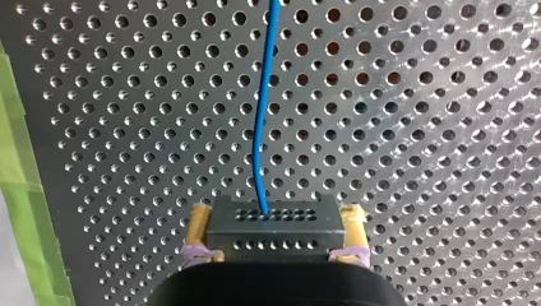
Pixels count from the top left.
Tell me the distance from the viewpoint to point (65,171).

That's 12.3 in.

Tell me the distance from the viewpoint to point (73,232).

That's 13.4 in.

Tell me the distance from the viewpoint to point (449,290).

That's 12.7 in.

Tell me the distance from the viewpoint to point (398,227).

That's 11.7 in.

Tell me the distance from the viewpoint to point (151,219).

That's 12.7 in.

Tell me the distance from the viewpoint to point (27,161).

That's 12.3 in.

